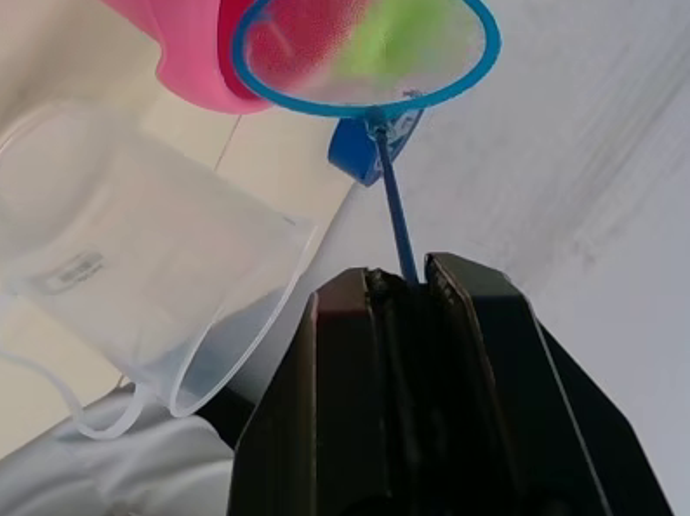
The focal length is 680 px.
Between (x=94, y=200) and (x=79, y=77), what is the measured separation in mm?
50

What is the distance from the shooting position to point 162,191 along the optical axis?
0.275 metres

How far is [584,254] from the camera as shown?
0.785m

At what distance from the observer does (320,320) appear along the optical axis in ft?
0.233

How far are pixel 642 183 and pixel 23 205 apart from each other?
660mm

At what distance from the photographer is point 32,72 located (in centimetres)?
23.5

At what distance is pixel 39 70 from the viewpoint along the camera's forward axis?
0.779 ft

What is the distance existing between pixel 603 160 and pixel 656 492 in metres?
0.757

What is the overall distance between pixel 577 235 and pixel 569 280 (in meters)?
0.055

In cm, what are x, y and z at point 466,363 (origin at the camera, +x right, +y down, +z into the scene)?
(1.2, 1.0, 6.7)

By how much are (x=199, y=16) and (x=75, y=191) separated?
14.4cm

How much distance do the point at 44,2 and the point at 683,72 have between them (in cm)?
67.4

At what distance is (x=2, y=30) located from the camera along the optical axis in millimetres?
213

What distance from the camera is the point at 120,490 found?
750mm

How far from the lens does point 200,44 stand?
169 mm

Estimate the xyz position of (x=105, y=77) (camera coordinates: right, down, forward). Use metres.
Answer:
(-0.093, -0.070, 0.265)

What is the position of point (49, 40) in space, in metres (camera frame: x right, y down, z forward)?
(-0.101, -0.074, 0.232)

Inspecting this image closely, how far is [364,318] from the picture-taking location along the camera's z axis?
0.072 meters

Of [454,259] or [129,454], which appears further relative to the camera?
[129,454]
